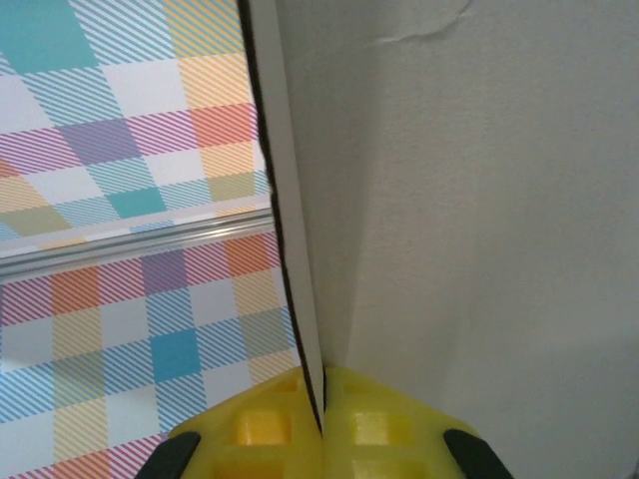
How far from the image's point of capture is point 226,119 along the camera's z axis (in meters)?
0.589

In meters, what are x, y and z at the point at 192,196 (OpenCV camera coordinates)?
(-0.234, -0.086, 0.748)

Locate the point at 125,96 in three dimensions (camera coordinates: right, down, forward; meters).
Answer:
(-0.246, -0.188, 0.506)

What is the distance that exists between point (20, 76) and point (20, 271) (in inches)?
19.17

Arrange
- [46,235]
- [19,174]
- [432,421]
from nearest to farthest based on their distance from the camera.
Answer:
1. [432,421]
2. [19,174]
3. [46,235]

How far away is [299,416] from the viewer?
0.226 ft

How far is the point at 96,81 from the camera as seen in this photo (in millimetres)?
474

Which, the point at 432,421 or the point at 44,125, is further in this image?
the point at 44,125

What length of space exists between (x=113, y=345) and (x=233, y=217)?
344 mm

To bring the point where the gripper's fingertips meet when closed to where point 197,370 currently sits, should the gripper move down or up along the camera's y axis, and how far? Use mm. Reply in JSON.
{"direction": "down", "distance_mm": 212}

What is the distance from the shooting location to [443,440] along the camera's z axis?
6.0cm

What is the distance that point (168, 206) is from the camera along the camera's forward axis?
75.9 centimetres

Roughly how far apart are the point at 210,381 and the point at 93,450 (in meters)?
0.220

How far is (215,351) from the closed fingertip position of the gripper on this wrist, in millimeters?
719

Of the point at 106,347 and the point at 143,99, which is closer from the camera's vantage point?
the point at 143,99

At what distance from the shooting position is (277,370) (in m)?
0.758

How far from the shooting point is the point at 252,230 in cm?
86.7

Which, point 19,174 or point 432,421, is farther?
point 19,174

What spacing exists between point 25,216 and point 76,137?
0.228 meters

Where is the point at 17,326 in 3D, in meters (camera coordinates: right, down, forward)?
(-0.568, 0.164, 0.741)

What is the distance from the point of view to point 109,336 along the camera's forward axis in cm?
75.2

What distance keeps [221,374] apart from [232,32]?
1.908 ft

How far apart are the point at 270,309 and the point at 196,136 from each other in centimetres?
37.5

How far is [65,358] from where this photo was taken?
729 millimetres

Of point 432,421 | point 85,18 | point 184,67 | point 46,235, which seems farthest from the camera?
point 46,235

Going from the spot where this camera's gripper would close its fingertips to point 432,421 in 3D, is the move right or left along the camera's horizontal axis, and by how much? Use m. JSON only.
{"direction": "right", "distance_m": 0.018}

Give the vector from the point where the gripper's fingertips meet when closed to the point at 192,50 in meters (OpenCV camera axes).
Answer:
(-0.150, -0.265, 0.377)
